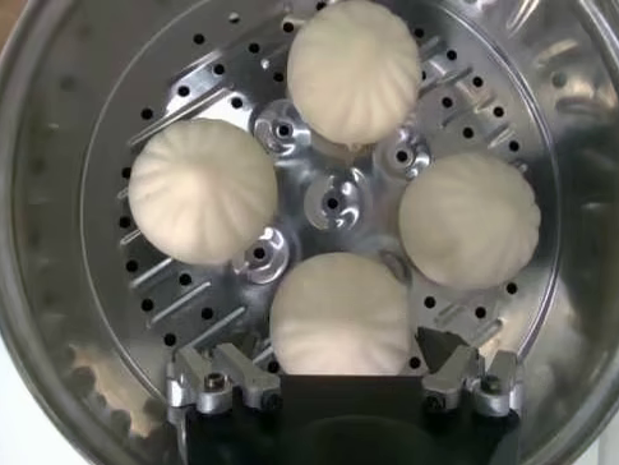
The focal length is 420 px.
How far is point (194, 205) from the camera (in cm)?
19.2
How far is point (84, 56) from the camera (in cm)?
20.6
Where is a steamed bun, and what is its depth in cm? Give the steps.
Position in the image: (202, 193)
Opposite edges: (150, 242), (254, 138)
Size in pixels = √((254 - 150)² + (242 - 138)²) = 147 px
Physical size ≈ 7.2 cm
Distance from the camera = focal length · physical size / size in pixels = 420 · 7.2 / 147 = 20.6 cm
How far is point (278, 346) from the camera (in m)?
0.234
